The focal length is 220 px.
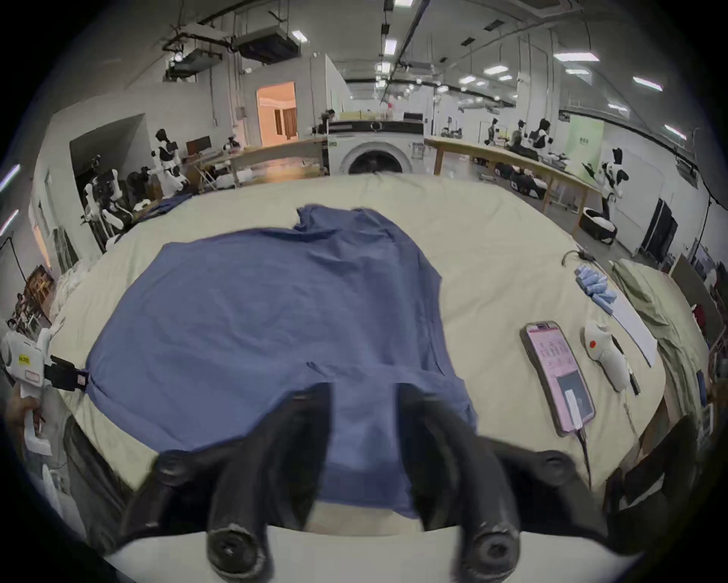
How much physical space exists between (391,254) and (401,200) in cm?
31.3

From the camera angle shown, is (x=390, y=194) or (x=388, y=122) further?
(x=388, y=122)

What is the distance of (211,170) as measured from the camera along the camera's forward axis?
300.9 cm

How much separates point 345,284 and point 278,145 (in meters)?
1.391

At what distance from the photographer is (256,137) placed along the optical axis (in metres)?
4.648

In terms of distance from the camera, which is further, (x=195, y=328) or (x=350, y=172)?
(x=350, y=172)

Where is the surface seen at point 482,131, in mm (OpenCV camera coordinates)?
(3599, -4849, 4671)

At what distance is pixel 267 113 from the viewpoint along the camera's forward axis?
448.2cm

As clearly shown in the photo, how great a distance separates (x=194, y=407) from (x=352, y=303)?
0.791 ft

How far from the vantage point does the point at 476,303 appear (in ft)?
0.963

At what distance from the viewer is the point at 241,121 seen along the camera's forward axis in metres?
4.028

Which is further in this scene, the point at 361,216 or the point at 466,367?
the point at 361,216

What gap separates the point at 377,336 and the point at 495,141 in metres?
6.932

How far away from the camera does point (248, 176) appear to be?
3.176 m

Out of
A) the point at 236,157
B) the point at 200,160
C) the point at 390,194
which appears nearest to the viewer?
the point at 390,194

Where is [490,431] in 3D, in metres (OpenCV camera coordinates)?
(0.130, 0.144, 0.167)

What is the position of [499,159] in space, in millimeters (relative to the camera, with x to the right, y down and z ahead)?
(891, -871, 1061)

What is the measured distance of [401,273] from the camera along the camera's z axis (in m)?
0.318

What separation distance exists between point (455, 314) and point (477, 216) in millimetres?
392

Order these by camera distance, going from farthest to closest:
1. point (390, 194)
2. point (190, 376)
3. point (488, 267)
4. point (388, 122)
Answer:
point (388, 122)
point (390, 194)
point (488, 267)
point (190, 376)

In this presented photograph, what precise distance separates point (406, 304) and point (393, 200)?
42.0 cm

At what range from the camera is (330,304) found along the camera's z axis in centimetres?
29.1

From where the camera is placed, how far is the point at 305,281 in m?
0.322
